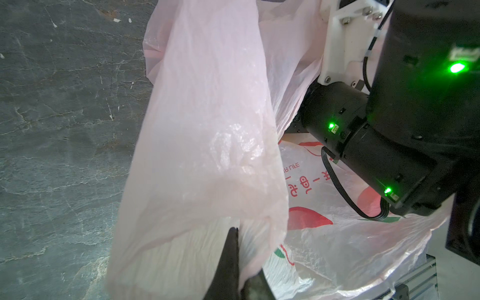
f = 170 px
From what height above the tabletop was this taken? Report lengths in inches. Approximately 9.5 inches
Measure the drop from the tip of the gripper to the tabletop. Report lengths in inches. Approximately 6.0 inches
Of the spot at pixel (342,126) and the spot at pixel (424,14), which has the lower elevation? The spot at pixel (342,126)
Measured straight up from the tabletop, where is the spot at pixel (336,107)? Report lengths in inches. Approximately 6.3 inches
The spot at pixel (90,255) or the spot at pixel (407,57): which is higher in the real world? The spot at pixel (407,57)
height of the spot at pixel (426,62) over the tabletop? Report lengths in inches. Approximately 8.4 inches
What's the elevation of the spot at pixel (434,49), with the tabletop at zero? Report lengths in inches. Approximately 8.6 inches
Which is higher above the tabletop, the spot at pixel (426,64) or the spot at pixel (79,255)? The spot at pixel (426,64)
